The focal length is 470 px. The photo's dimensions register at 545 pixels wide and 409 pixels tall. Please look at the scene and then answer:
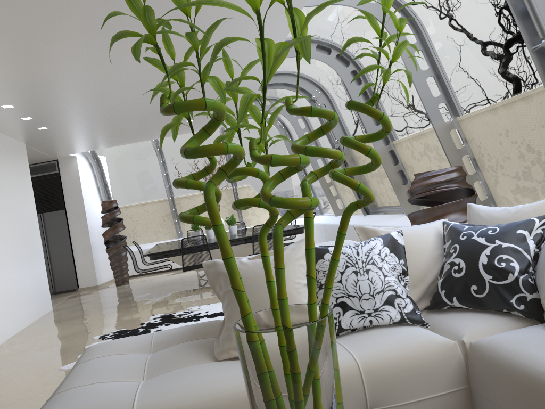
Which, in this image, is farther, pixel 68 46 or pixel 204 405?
pixel 68 46

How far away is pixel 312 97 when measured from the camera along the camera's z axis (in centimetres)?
770

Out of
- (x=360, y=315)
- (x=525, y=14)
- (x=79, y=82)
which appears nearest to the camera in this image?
(x=360, y=315)

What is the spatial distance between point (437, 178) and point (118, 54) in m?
3.28

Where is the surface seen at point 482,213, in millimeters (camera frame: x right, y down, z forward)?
(1222, 51, 2739)

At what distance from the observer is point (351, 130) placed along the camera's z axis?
7624 mm

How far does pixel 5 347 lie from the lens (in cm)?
567

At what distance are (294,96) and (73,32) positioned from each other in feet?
12.0

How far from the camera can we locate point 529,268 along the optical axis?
7.20 feet

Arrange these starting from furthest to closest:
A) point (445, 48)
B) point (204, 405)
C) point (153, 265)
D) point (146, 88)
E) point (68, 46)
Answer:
point (153, 265) > point (146, 88) > point (445, 48) > point (68, 46) > point (204, 405)

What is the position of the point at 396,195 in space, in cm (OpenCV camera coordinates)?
(168, -13, 639)

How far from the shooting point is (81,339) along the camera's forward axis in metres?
5.41

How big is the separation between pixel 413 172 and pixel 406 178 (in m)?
0.24

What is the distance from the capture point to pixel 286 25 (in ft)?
15.4

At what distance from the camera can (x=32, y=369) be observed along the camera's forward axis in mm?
4445

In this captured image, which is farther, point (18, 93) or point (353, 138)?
point (18, 93)

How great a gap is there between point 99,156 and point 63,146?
7.08 ft

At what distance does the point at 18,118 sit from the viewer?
6.48 m

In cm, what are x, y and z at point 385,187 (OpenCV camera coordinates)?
(173, -27, 724)

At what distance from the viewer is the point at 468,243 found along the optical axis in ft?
7.78

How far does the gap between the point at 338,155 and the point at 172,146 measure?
1040cm

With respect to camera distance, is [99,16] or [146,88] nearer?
[99,16]

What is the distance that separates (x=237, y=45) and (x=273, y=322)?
4460mm
